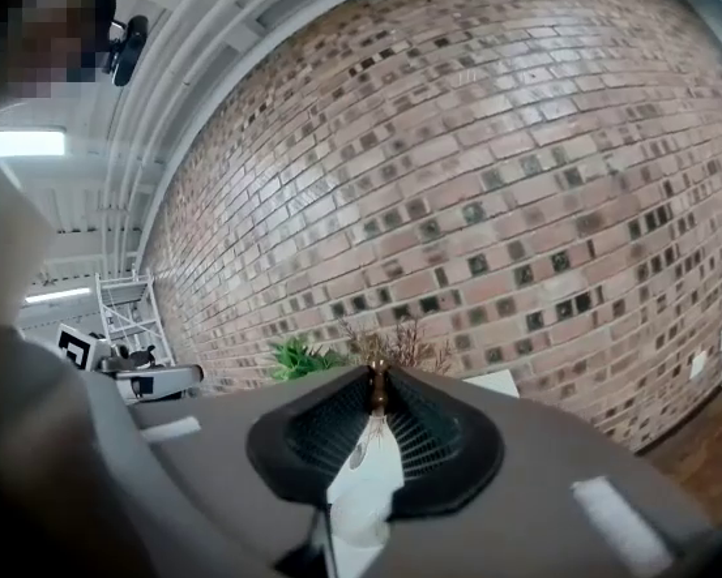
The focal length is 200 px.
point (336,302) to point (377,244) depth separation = 9.0 cm
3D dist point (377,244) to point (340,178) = 22.8 cm
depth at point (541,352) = 37.2 cm
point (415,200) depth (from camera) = 44.3 cm
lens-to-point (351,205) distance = 51.7 cm
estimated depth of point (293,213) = 61.0 cm
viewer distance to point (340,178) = 51.7 cm
